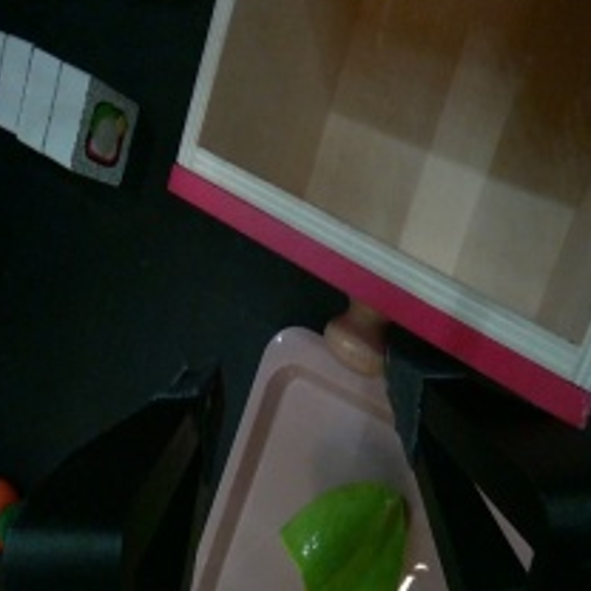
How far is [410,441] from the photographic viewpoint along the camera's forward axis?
12.8 cm

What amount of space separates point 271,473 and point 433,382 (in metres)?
0.121

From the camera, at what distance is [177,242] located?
0.239 m

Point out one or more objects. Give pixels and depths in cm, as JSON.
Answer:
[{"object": "knob", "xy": [356, 333], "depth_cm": 14.7}, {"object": "drawer", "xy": [402, 129], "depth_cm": 19.0}]

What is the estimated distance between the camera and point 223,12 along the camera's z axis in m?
0.127

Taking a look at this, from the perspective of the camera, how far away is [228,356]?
22.4 centimetres

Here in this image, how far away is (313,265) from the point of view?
0.380 feet

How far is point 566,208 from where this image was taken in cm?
16.6

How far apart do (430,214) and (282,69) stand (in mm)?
74

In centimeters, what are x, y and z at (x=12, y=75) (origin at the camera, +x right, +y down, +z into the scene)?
(-15.2, -8.9, 23.7)

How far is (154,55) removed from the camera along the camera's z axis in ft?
0.819

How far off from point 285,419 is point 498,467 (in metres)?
0.138

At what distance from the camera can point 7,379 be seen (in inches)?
11.28

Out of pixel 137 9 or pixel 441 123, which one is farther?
pixel 137 9

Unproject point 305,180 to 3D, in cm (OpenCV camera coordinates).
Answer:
(0.4, -3.8, 20.0)

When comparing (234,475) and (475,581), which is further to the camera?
(234,475)

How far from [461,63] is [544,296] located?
0.076 metres
